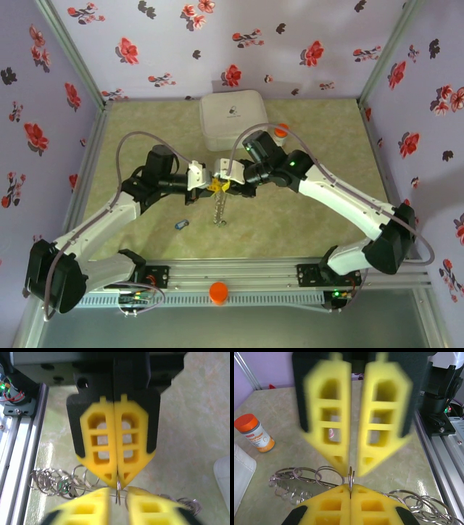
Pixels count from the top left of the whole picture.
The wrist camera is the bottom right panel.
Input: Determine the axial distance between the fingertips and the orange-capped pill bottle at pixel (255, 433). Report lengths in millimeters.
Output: 252
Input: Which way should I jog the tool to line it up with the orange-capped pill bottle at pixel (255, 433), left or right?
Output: left
